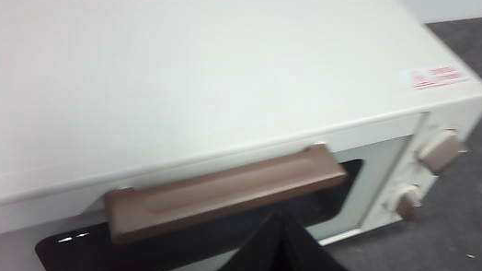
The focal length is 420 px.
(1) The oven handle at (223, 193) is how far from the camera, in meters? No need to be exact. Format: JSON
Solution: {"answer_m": 0.23}
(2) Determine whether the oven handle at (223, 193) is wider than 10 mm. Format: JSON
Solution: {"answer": true}
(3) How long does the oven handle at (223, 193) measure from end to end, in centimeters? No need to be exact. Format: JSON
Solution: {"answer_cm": 13}
